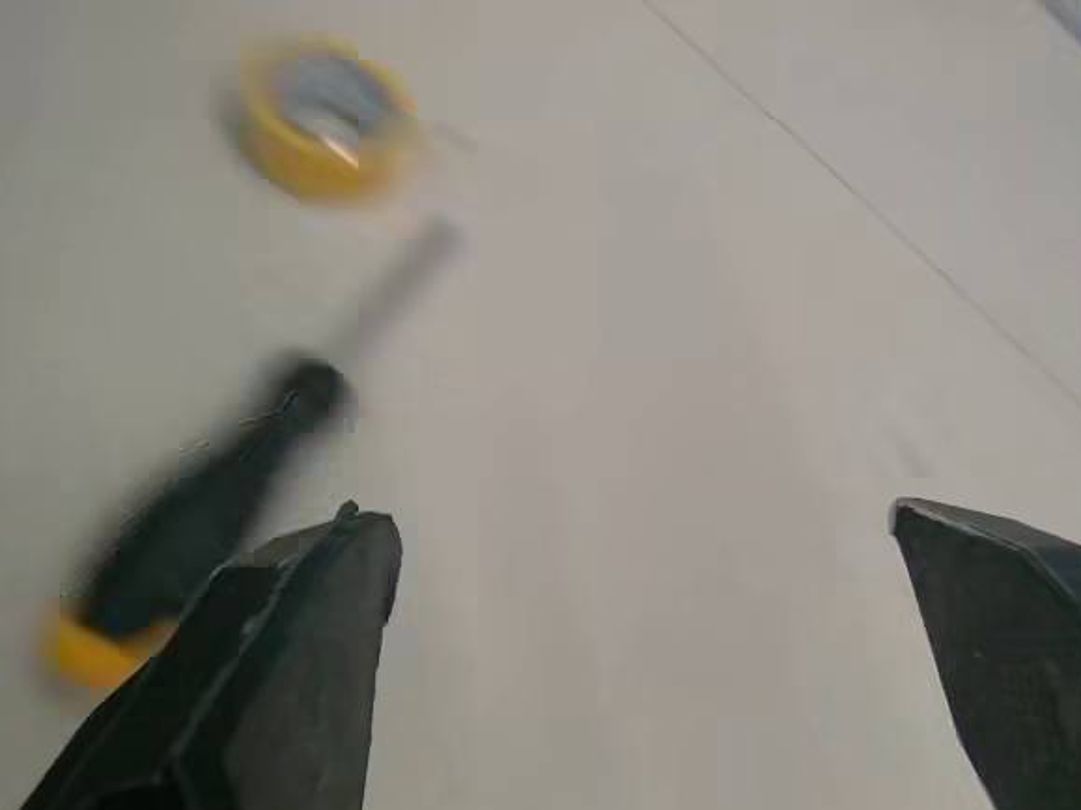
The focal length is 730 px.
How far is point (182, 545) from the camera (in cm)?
14.8
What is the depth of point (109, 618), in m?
0.14
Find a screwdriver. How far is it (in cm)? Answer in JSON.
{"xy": [193, 527], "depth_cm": 15.0}
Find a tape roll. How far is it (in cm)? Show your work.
Location: (329, 116)
Edges: (247, 120), (415, 120)
Apparent size = 415 - 247 = 168 px
True size ~ 4.8 cm
Depth = focal length * true size / apparent size = 730 * 4.8 / 168 = 20.9 cm
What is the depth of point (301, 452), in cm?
17.6
